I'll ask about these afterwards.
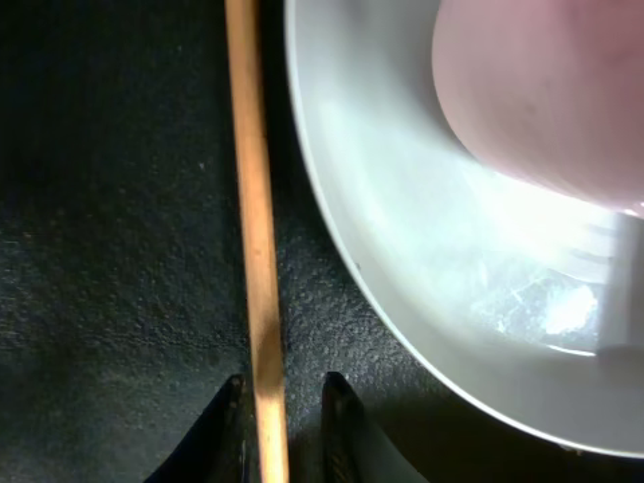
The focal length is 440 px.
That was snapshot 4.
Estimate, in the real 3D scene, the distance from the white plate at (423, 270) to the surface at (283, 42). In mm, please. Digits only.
62
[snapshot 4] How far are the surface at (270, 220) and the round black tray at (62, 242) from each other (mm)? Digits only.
50
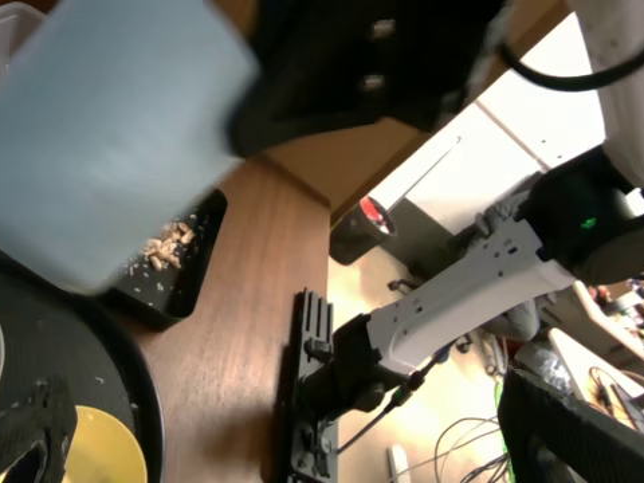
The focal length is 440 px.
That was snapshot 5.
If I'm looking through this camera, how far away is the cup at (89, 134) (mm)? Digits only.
109
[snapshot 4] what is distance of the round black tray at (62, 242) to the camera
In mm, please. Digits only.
98
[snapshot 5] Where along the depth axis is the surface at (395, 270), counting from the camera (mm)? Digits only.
3104
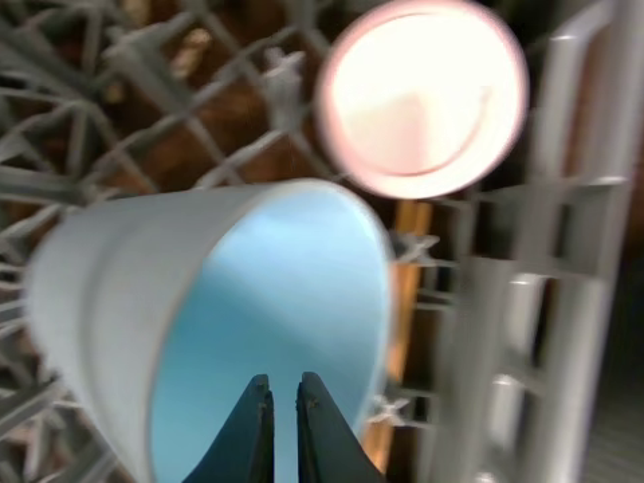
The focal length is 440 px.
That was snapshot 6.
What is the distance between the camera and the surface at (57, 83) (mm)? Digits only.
191
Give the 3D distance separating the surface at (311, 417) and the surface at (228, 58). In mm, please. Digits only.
205
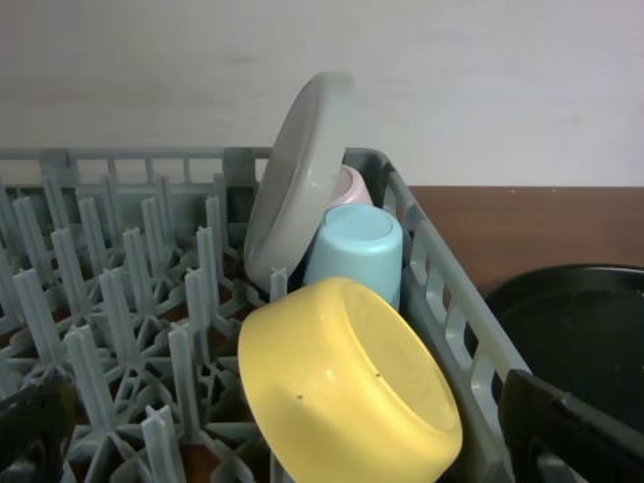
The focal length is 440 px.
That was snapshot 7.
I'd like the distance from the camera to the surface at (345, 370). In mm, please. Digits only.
162
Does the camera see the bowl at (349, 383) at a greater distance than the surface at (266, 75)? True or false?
False
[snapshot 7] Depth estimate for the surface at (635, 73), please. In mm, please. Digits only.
597
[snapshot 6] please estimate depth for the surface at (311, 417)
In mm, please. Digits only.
72
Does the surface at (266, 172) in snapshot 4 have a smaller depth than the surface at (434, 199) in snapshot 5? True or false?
True
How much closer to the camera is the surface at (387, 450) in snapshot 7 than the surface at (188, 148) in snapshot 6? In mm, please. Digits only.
67
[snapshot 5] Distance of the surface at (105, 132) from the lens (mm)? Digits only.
110
